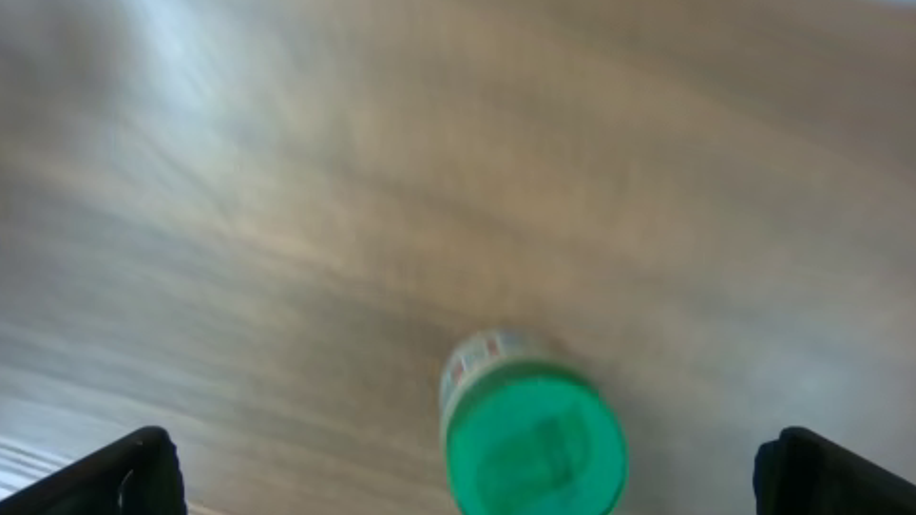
- Which direction, left or right, aligns the end effector with the container at [529, 428]? Tell me briefly.
- Right, I think.
- How much approach distance remains between the fingertips and the container at [529, 428]? Tell me briefly.
- 0.100 m more.
